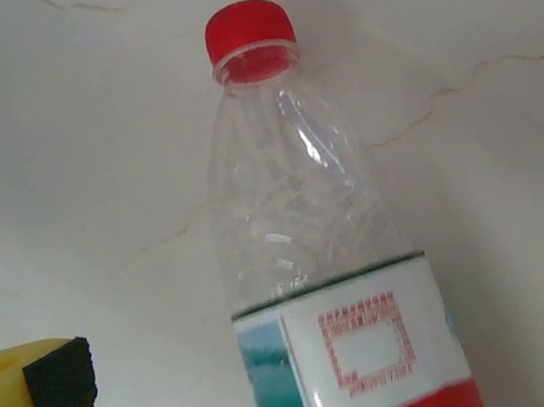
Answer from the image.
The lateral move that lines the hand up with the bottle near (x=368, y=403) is 0.5 cm to the right.
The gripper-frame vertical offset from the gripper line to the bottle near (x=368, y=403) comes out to 4.3 cm down.
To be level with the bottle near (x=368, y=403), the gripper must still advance 2.9 cm.
